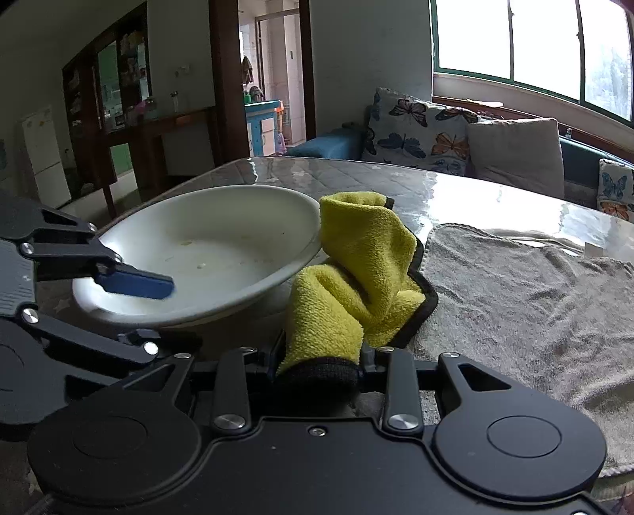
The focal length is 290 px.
Between the yellow cloth at 348,277 and the point at 515,176, how far is it, in feet? Answer in JSON. Answer: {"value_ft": 5}
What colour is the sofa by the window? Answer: Blue
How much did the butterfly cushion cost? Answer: Can't tell from the photo
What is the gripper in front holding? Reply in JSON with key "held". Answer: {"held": "yellow cloth with dark edging"}
Report the depth difference of the point at 161,139 with respect to the point at 524,219. Give it in feet. Answer in JSON. Answer: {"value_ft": 7}
Work out whether the point at 524,166 or the yellow cloth at 348,277 is the more distant one. Answer in JSON. Answer: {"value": "point at 524,166"}
